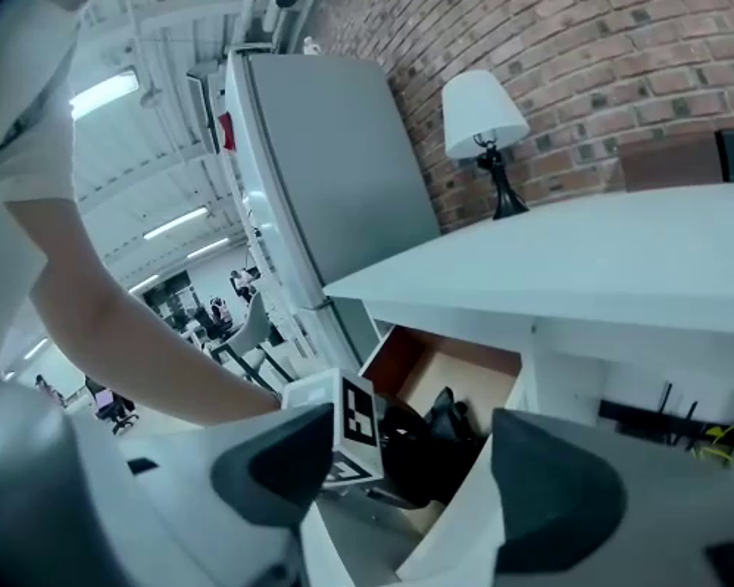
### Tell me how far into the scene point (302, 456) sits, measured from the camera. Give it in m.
0.070

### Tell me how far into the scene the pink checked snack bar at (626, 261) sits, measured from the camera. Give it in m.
not found

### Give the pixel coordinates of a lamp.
(477, 119)

